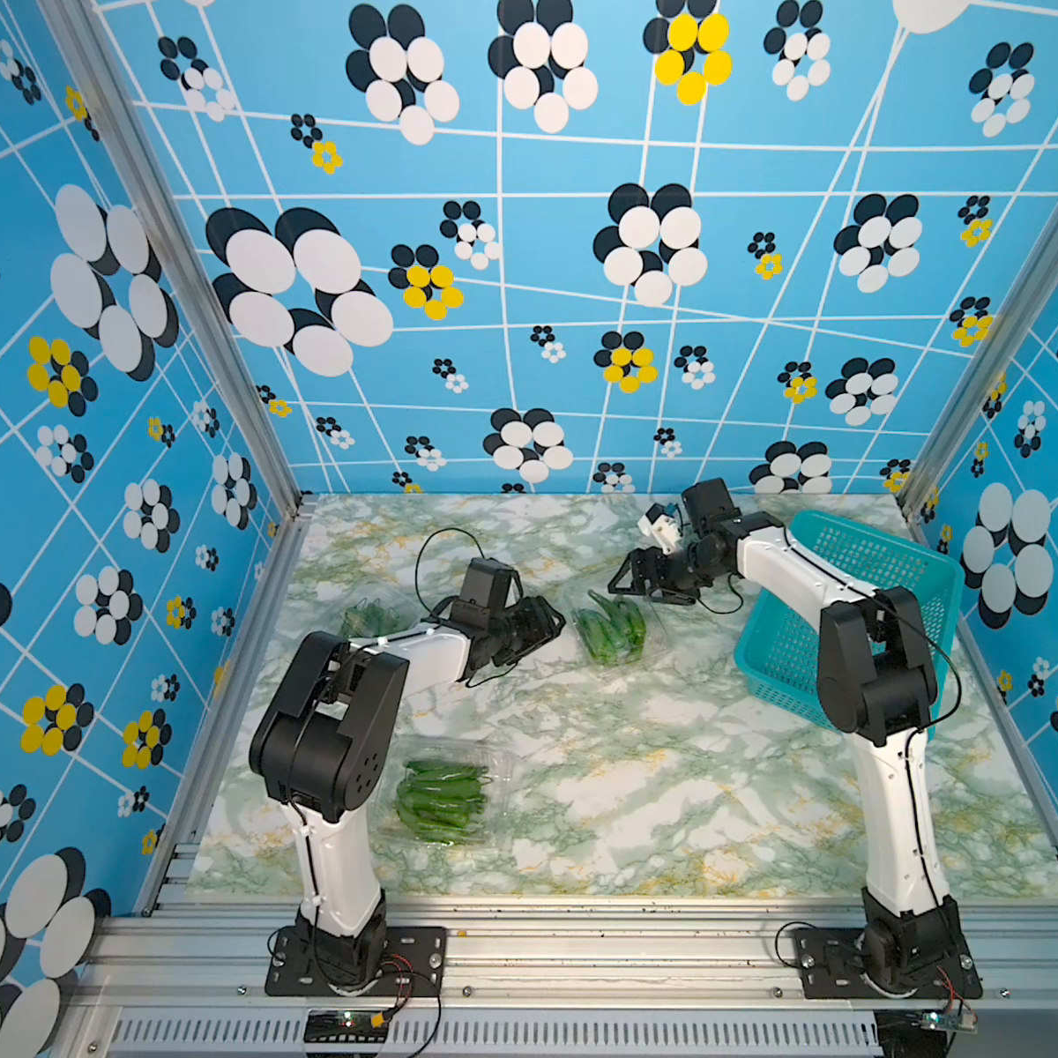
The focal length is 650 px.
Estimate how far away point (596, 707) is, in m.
0.960
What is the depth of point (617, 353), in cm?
104.0
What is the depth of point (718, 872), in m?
0.817
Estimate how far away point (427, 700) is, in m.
0.968
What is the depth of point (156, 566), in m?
0.895
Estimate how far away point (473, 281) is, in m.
0.944
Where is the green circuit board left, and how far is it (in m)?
(319, 1023), 0.732 m
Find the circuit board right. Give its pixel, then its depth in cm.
(902, 1031), 71.2 cm
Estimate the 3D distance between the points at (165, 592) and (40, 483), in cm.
24.1
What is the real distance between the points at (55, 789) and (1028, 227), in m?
1.386
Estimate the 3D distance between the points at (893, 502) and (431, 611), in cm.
92.4
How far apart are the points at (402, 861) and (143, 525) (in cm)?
55.2
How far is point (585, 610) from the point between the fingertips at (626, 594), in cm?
7.2
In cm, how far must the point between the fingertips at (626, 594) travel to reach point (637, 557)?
10.1
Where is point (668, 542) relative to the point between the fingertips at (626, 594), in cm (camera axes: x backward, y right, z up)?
5.3, 5.7, 8.0
